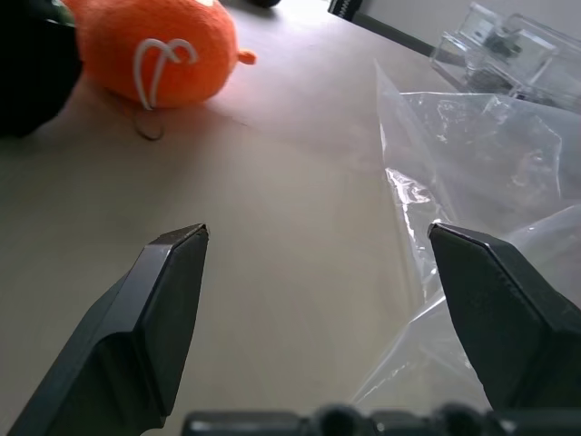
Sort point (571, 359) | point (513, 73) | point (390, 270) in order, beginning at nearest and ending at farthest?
point (571, 359) < point (390, 270) < point (513, 73)

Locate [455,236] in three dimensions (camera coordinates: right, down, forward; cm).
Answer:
(4.2, 0.4, 9.2)

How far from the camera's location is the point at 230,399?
0.104m

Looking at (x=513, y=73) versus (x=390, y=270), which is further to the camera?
(x=513, y=73)

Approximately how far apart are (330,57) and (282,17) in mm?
102

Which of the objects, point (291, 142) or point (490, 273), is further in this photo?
point (291, 142)

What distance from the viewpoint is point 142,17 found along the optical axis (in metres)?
0.155

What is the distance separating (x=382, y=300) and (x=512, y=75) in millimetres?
400

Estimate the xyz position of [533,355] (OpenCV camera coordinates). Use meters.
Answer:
(0.043, 0.024, 0.062)

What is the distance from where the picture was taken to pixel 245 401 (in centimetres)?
10.6

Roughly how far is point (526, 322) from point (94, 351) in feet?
0.245

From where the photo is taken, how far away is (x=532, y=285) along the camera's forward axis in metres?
0.068

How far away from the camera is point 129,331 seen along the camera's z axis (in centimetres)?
5.8

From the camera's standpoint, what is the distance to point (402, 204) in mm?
212

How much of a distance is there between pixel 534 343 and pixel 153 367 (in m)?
0.068

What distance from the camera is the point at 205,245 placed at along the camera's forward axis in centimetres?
10.3

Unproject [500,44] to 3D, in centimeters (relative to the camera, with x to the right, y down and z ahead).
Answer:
(26.0, -21.9, 43.7)

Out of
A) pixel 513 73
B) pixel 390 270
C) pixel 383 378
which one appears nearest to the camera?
pixel 383 378

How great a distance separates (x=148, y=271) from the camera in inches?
2.76

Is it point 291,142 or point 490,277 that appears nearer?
point 490,277

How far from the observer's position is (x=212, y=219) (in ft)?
0.515
